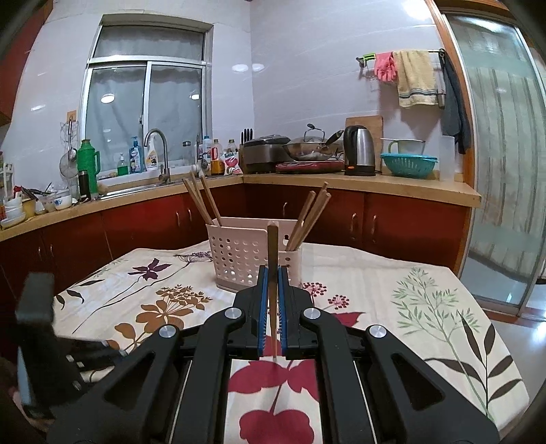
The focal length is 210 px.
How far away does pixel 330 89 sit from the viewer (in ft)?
3.983

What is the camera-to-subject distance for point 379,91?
97.3 centimetres

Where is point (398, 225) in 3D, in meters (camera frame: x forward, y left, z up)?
(0.621, -0.420, -0.017)

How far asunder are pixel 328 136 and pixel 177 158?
3.906ft

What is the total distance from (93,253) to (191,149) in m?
1.117

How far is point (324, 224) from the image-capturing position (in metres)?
0.843

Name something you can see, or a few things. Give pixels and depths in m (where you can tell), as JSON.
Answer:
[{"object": "table", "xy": [427, 307], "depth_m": 0.298}, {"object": "glass door", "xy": [505, 170]}, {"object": "kitchen counter", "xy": [375, 182], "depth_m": 0.641}, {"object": "pink perforated utensil holder", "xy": [254, 254], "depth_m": 0.378}]

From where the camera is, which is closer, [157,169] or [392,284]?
[392,284]

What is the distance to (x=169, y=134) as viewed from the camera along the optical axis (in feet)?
4.898

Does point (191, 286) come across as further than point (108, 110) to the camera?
No

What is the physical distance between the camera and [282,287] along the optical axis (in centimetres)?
10.4

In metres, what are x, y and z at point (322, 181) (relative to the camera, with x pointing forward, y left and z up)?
(0.798, -0.194, 0.151)

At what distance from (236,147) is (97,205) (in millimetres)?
1053

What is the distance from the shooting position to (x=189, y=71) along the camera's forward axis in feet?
4.834

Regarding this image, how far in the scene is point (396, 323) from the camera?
0.283 m

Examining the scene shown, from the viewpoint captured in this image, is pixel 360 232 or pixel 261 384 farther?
pixel 360 232

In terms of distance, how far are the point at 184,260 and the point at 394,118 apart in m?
1.260

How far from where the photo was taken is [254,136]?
6.094 feet
